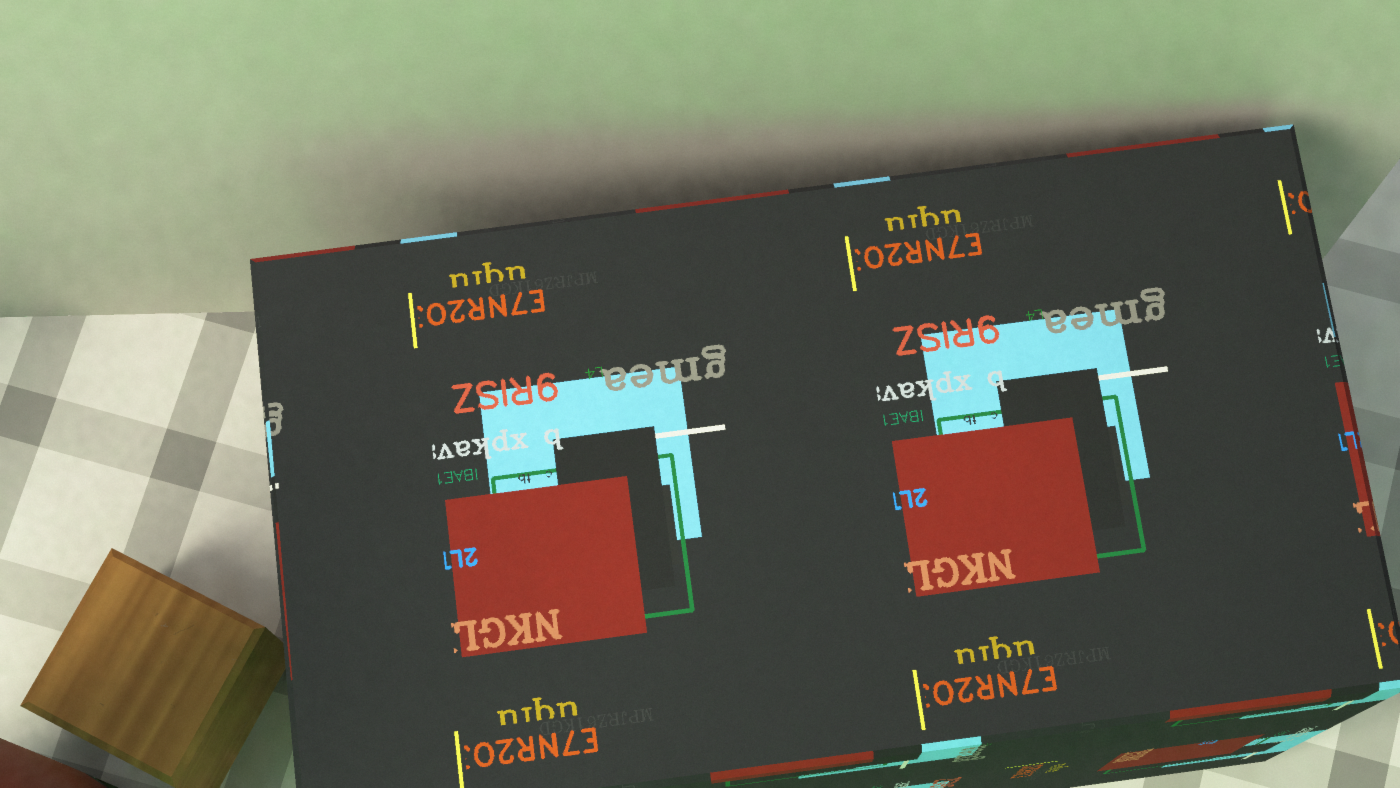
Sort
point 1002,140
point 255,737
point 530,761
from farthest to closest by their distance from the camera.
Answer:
point 255,737 > point 1002,140 > point 530,761

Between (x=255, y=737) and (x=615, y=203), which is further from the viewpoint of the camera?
(x=255, y=737)

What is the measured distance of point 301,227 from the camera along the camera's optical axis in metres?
0.328

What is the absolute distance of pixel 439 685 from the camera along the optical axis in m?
0.271

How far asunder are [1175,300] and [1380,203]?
100mm

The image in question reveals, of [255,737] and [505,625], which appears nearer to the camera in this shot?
[505,625]

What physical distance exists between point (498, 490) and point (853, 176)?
6.9cm

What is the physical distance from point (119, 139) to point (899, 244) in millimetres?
97

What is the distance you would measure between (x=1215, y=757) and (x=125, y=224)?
166 millimetres

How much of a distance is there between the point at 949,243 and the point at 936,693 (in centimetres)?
5.4

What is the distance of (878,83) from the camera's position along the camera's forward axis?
283 millimetres

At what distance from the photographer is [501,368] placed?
281mm

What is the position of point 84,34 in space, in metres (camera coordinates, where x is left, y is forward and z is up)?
(0.068, 0.264, 0.040)

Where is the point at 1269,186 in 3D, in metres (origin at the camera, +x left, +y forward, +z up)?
(-0.068, 0.285, 0.025)

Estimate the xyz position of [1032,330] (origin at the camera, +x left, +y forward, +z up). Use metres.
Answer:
(-0.039, 0.281, 0.007)

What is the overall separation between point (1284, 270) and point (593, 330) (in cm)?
8.2

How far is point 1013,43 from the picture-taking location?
0.272m

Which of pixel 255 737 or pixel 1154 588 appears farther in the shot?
pixel 255 737

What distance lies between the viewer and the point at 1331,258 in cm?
36.5

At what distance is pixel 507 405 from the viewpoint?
28.0cm

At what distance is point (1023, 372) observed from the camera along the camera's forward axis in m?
0.280

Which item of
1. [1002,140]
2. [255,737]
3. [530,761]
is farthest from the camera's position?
[255,737]

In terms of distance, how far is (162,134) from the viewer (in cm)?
29.4
